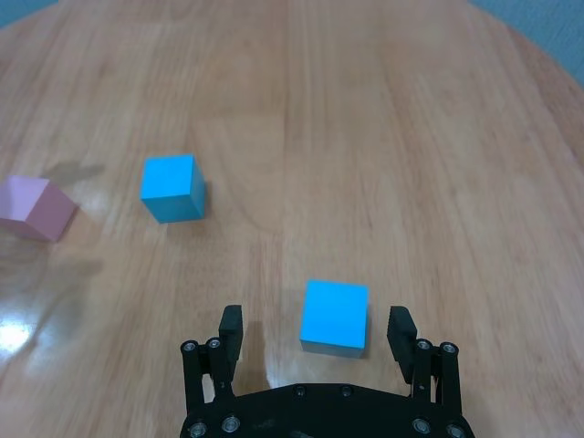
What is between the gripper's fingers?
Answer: A blue block
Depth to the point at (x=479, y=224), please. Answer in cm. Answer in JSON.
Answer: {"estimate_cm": 22.2}
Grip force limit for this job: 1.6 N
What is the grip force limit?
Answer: 1.6 N
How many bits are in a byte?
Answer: Eight bits
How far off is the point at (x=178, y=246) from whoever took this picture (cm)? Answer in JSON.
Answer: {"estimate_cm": 22.9}
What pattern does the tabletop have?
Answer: It has a light brown wood grain with streaks running along it.
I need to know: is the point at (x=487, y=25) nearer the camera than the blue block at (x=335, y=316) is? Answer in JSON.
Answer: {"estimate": false}
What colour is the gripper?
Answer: Black
